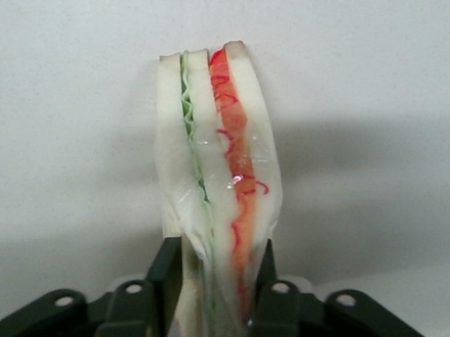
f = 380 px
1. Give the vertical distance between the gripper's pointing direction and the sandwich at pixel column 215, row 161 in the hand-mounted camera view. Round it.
Up 4 centimeters
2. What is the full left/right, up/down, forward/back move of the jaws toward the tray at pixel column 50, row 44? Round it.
Left 9 centimeters, then up 9 centimeters, then forward 5 centimeters
